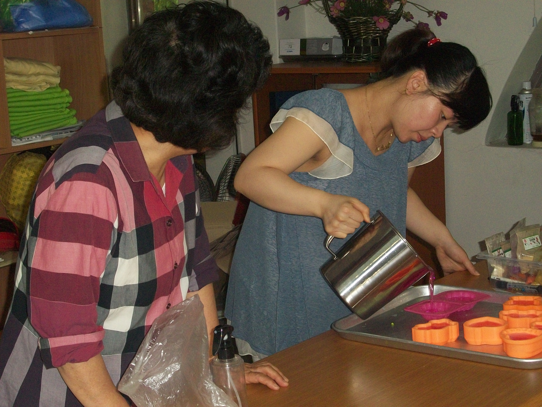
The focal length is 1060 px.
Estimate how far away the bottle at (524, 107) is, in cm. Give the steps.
Opposite edges: (525, 81), (525, 143)
Physical size ≈ 22.4 cm
Size in the image = 143 − 81 = 62 px
Depth = focal length × physical size ÷ size in the image = 1060 × 22.4 ÷ 62 = 383.0 cm
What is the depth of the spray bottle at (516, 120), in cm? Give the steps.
Opposite edges: (515, 94), (515, 145)
Physical size ≈ 18.1 cm
Size in the image = 145 − 94 = 51 px
Depth = focal length × physical size ÷ size in the image = 1060 × 18.1 ÷ 51 = 376.2 cm
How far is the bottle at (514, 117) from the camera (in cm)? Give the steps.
Opposite edges: (515, 94), (514, 145)
Physical size ≈ 18.0 cm
Size in the image = √((515 − 514)² + (145 − 94)²) = 51 px
Depth = focal length × physical size ÷ size in the image = 1060 × 18.0 ÷ 51 = 374.1 cm
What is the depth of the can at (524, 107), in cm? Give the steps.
Opposite edges: (525, 81), (525, 143)
Physical size ≈ 22.2 cm
Size in the image = 143 − 81 = 62 px
Depth = focal length × physical size ÷ size in the image = 1060 × 22.2 ÷ 62 = 379.5 cm
